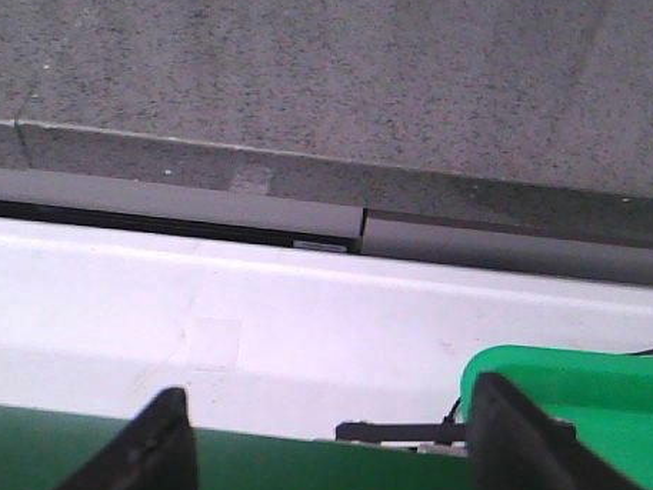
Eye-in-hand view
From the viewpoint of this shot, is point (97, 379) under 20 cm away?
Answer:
no
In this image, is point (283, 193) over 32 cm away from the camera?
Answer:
yes
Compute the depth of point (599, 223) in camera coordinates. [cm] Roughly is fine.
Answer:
It's about 46 cm away.
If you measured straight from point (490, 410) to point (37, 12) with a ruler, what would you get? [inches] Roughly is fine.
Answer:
Just about 20 in.
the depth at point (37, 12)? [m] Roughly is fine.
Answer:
Roughly 0.52 m from the viewpoint.
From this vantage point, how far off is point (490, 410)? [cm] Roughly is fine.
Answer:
The camera is 10 cm from point (490, 410).
